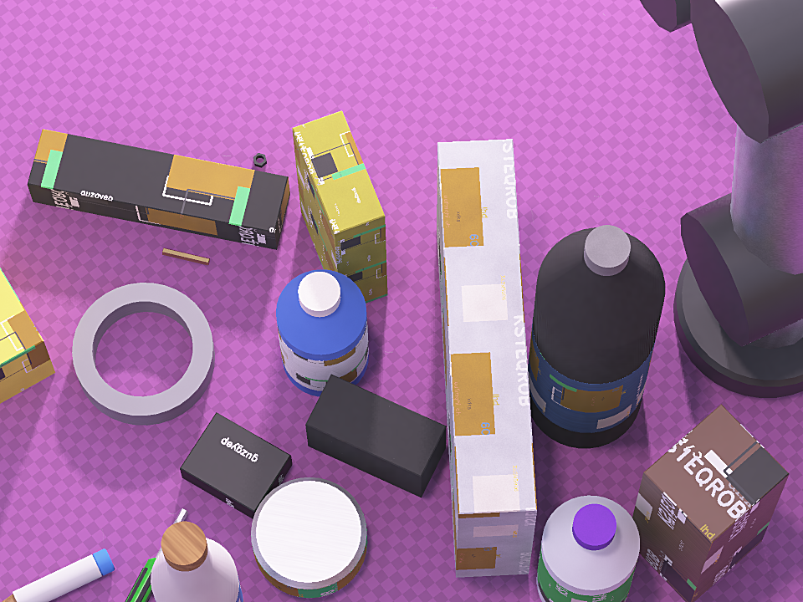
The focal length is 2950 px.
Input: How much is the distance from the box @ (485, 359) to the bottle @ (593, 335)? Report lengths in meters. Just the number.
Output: 0.10
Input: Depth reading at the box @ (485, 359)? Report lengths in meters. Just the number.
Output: 2.06
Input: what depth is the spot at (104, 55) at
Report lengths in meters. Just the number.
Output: 2.33
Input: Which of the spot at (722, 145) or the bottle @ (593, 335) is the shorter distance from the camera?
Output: bottle @ (593, 335)
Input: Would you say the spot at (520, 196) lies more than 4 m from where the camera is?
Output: No.
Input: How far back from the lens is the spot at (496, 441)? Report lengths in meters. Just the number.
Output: 2.04
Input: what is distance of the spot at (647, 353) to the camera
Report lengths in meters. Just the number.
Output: 2.06
